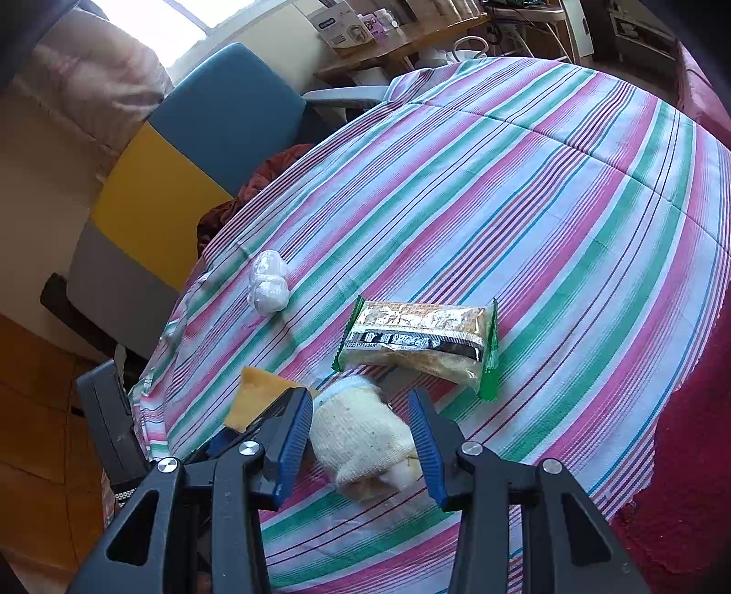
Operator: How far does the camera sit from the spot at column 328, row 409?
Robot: around 156 millimetres
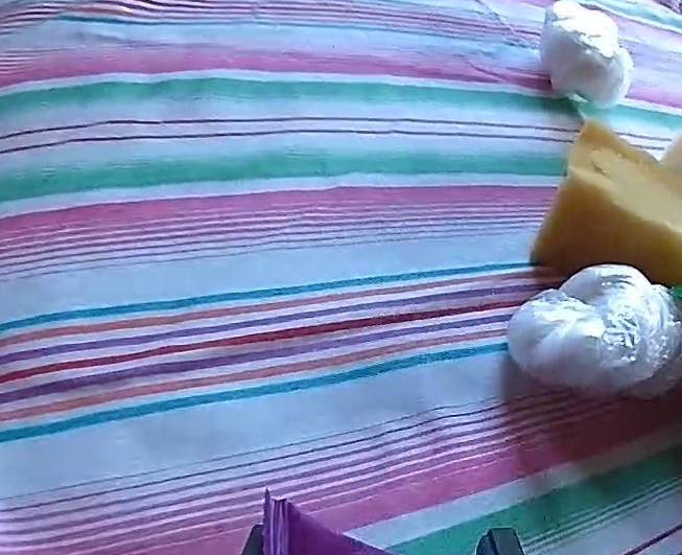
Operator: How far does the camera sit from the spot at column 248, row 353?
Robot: around 165 millimetres
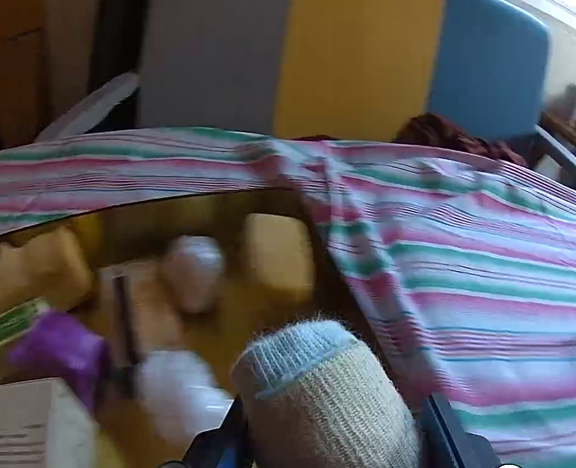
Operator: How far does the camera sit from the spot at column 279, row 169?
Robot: around 413 millimetres
